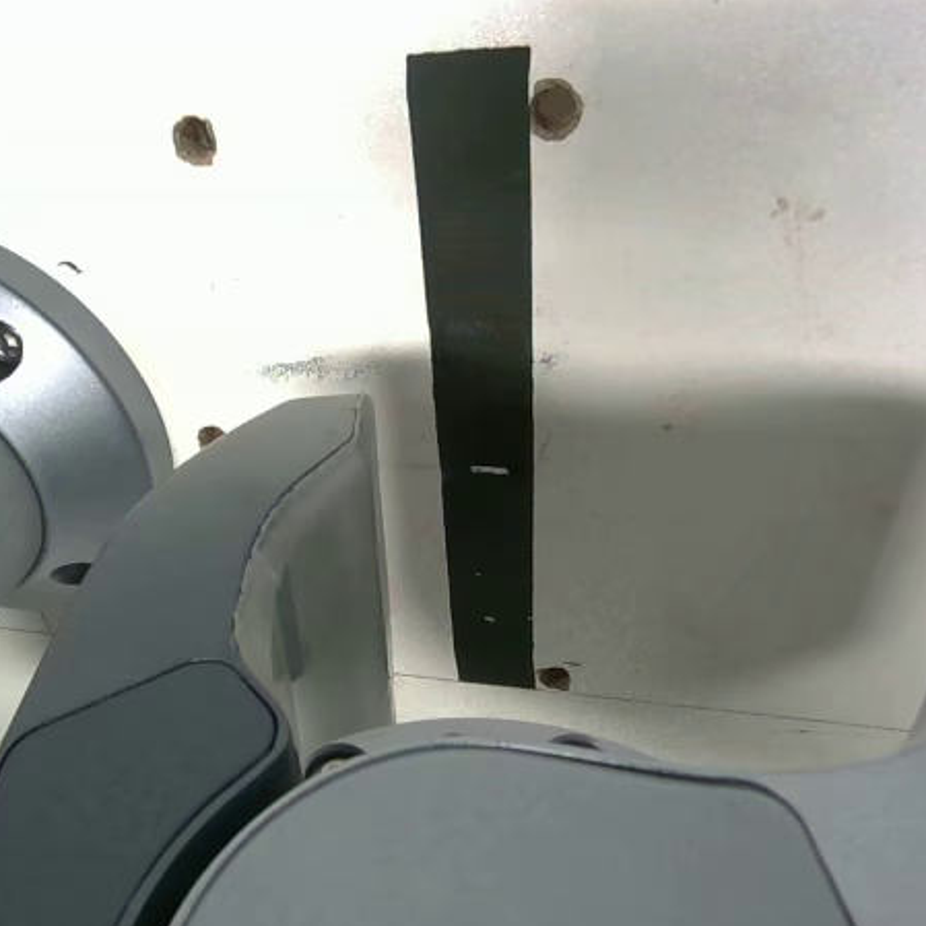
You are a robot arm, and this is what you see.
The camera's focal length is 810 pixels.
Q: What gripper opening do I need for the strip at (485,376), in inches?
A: About 0.8 inches across.
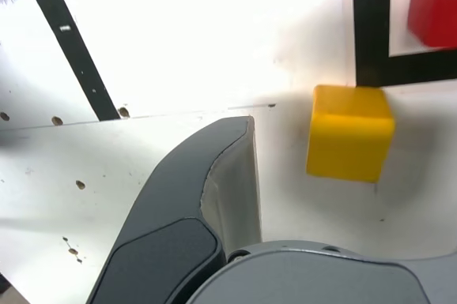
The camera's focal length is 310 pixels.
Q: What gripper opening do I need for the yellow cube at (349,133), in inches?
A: About 1.5 inches across.
